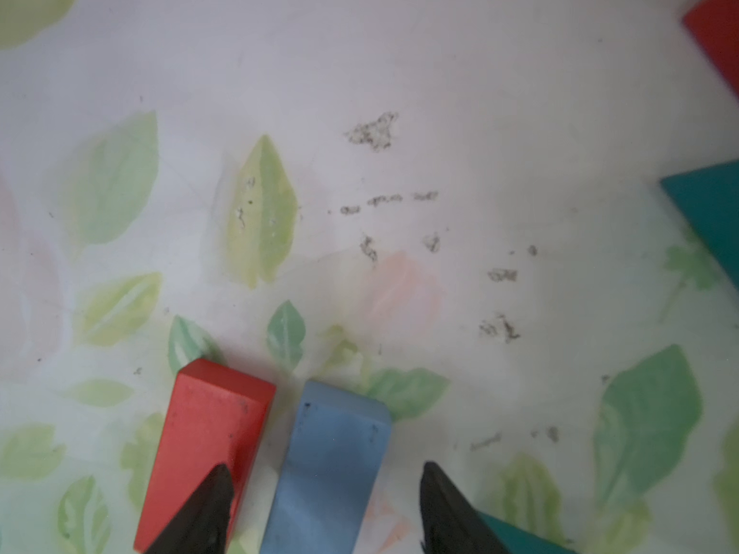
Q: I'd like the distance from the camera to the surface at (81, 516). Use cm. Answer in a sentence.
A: That's 10.4 cm.
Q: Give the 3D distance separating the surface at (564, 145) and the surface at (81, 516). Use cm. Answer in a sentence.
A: I get 20.6 cm.
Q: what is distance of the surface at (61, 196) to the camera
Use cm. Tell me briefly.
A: Roughly 9.6 cm from the viewpoint.
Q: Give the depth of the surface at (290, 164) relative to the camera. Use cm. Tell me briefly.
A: Approximately 10.1 cm.
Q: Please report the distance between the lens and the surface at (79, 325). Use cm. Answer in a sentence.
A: It's 9.9 cm away.
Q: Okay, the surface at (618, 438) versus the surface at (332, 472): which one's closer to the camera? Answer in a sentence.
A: The surface at (332, 472) is nearer the lens.
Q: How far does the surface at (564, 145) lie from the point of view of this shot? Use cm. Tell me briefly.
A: Around 10.7 cm.
